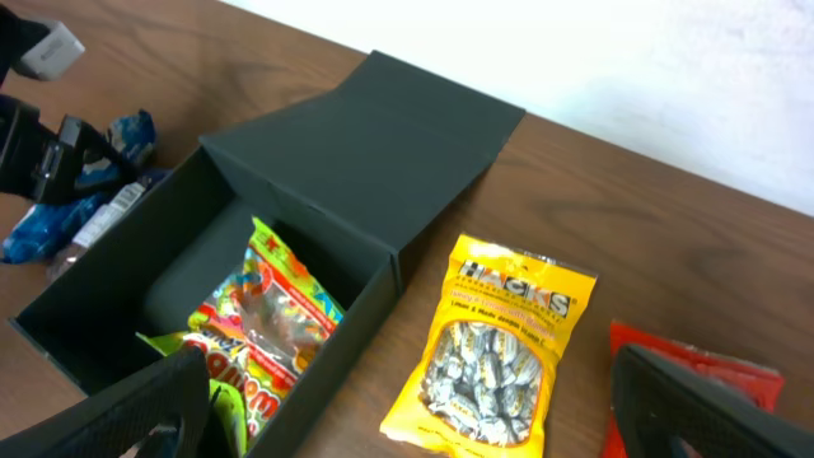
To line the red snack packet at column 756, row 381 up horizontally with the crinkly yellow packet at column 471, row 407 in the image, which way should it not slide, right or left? right
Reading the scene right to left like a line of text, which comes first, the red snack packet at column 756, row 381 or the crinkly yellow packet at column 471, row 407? the red snack packet
